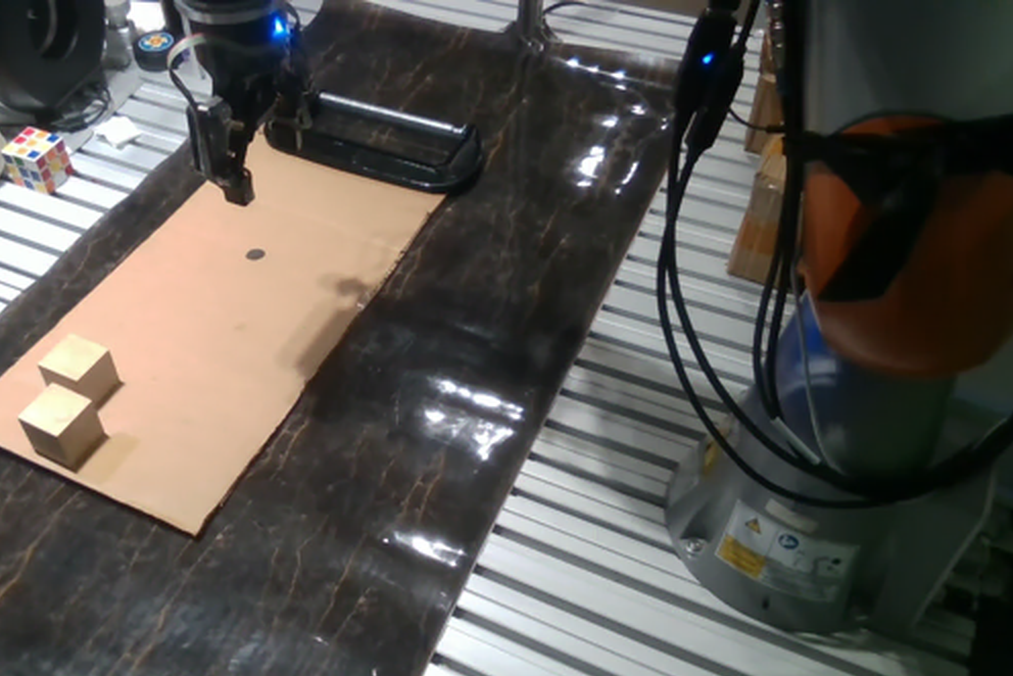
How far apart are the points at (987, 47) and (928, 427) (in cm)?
20.9
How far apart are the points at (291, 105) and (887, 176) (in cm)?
50.4
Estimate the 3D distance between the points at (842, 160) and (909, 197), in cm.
3.7
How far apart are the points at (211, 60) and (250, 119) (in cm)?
5.7
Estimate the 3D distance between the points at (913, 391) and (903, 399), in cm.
0.8
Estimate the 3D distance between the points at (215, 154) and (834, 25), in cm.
45.4
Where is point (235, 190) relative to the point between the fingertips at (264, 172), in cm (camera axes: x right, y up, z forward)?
-1.8, -2.5, -4.5
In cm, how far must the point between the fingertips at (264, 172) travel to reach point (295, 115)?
5.7
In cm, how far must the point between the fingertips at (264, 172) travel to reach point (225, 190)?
5.8
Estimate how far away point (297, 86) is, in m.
0.836
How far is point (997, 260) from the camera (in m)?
0.463
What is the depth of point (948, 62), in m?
0.440
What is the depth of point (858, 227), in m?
0.482
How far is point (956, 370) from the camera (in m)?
0.489
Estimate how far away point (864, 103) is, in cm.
46.5
